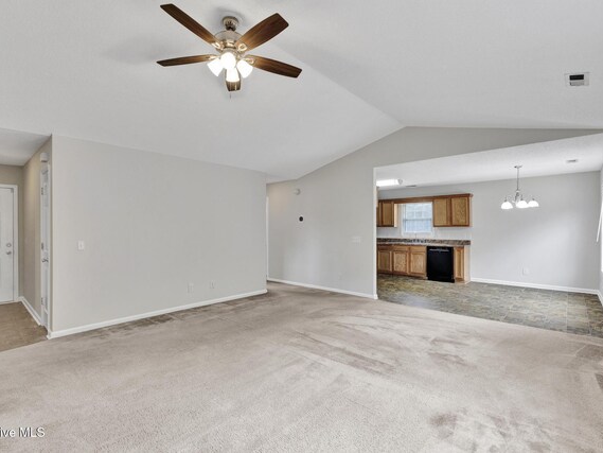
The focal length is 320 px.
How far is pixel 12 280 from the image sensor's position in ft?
17.5

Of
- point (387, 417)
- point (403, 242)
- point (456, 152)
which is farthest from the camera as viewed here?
point (403, 242)

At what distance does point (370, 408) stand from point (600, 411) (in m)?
1.64

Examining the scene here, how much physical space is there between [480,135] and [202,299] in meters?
4.93

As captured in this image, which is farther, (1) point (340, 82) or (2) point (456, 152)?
(2) point (456, 152)

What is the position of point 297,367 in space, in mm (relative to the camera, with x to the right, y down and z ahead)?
(-45, 1316, 2950)

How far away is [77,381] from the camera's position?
262 centimetres

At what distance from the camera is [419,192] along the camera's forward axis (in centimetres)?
862

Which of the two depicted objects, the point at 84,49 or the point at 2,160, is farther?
the point at 2,160

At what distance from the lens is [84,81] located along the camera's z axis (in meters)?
2.93

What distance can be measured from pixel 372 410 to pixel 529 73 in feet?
9.73

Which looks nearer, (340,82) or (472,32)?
(472,32)

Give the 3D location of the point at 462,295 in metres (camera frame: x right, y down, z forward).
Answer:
(3.06, 1.31, 6.17)

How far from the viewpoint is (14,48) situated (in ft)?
7.95

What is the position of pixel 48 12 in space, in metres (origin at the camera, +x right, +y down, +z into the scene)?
(-1.84, -1.55, 2.20)

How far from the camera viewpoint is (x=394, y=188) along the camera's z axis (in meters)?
8.84

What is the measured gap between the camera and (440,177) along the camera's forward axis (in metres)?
7.00

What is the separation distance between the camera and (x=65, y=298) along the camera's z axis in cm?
372

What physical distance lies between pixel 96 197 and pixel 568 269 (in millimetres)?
8418

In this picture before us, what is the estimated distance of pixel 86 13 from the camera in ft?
7.48

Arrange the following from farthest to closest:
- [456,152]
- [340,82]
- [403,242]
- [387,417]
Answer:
[403,242]
[456,152]
[340,82]
[387,417]

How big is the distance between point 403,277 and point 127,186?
6.70m

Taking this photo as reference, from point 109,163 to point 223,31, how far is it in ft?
8.74
